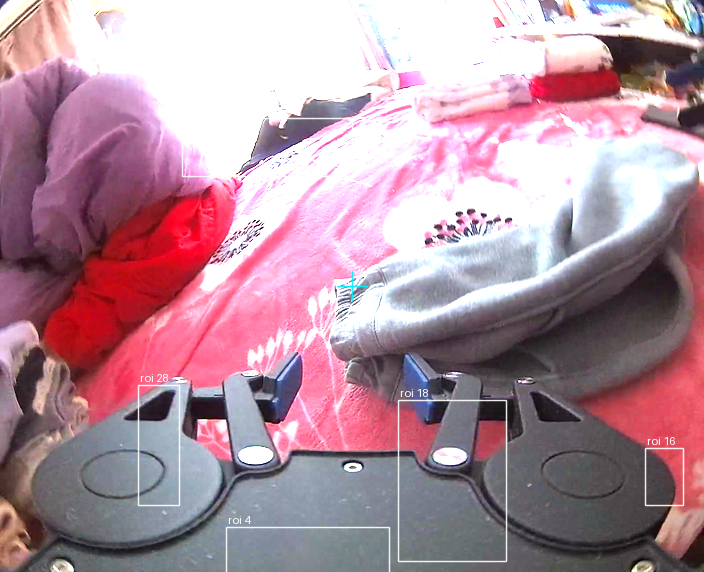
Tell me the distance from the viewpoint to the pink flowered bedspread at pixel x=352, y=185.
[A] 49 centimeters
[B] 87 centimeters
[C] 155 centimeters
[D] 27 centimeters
A
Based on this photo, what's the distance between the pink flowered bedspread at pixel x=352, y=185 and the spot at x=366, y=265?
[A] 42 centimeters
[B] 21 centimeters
B
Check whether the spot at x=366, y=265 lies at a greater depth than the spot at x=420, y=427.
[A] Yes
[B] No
A
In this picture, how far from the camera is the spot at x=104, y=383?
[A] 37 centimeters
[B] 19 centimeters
A
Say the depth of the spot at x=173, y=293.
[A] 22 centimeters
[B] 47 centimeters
B
